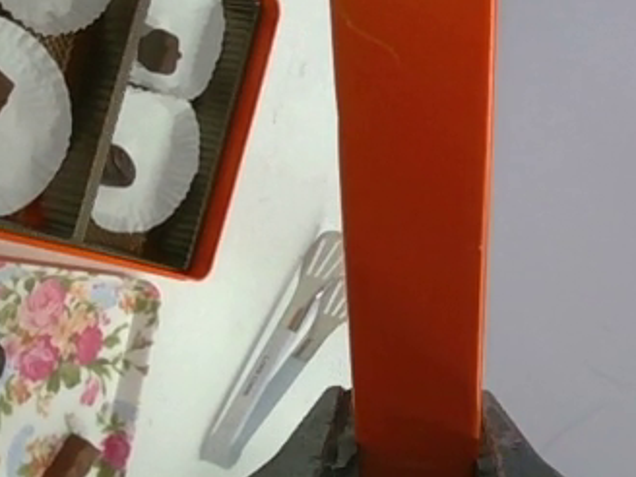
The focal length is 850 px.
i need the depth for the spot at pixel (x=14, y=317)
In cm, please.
It's roughly 51.0 cm from the lens.
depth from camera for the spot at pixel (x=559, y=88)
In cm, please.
Its depth is about 93.5 cm.
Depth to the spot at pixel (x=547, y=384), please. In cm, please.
91.8 cm.
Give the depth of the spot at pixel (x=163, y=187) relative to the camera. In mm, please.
Depth: 574 mm.
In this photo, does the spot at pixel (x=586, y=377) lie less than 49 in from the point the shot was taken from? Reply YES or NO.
YES
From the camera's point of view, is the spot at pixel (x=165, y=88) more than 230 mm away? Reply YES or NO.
YES
